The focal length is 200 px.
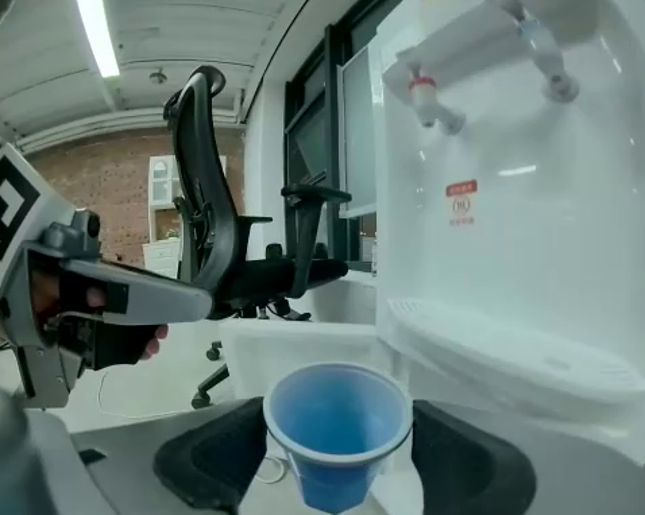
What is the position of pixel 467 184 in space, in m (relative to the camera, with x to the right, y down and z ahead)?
(0.130, -0.073, 0.162)

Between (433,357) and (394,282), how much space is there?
0.095m

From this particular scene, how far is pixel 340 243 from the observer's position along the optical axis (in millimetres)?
1417

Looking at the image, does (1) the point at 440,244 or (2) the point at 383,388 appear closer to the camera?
(2) the point at 383,388

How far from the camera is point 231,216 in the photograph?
52.5cm

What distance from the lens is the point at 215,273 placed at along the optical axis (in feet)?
1.640

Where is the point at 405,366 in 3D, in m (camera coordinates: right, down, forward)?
(0.117, 0.150, 0.245)

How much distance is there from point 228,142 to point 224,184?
2954mm

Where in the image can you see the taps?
(428, 101)

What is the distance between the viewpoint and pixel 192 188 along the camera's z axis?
28.78 inches

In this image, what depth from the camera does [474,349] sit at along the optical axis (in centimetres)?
9.8

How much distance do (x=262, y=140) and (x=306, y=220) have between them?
1.895m

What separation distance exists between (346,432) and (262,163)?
2311mm

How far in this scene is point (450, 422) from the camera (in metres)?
0.047

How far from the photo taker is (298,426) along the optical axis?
0.084 metres

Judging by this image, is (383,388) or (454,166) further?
(454,166)

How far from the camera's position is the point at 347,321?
2.788 feet

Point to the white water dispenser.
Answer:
(559, 177)

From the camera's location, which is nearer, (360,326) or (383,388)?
(383,388)

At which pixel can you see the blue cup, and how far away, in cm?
[339,432], 8.7 cm
